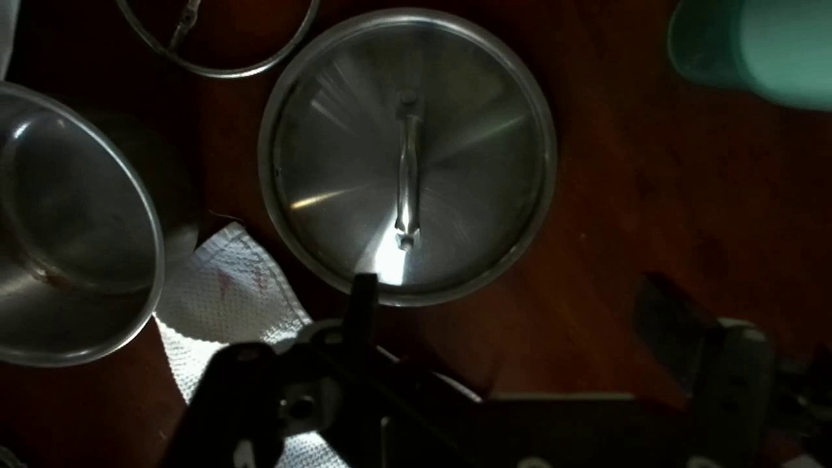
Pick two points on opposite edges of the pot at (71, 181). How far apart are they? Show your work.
Physical span ~ 13.2 cm
Edge pixels: (98, 111), (98, 358)
Span in the image = 358 - 111 = 247 px
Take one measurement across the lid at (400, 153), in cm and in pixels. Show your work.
Physical span ~ 19.2 cm
Edge pixels: (265, 109), (549, 203)
Span in the image = sqrt((549 - 265)**2 + (203 - 109)**2) = 299 px
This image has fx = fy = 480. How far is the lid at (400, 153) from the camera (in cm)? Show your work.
Distance = focal length * physical span / span in the image = 480 * 19.2 / 299 = 30.8 cm
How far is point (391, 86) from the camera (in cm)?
29.8
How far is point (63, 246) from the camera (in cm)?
32.9
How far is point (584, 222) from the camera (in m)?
0.33
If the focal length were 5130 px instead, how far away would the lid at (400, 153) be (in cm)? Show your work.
Distance = focal length * physical span / span in the image = 5130 * 19.2 / 299 = 329.4 cm
